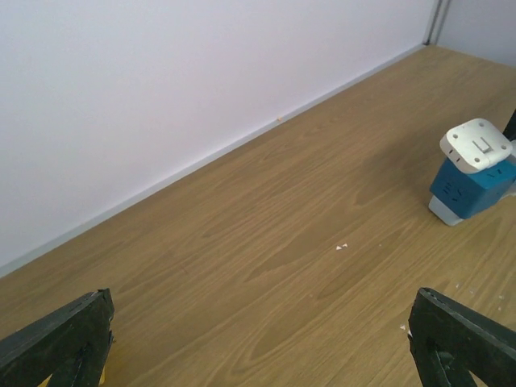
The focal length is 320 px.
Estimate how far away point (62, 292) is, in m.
0.391
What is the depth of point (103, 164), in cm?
44.8
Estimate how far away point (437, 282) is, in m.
0.362
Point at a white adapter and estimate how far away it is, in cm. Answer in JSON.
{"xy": [476, 145], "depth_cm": 35.5}
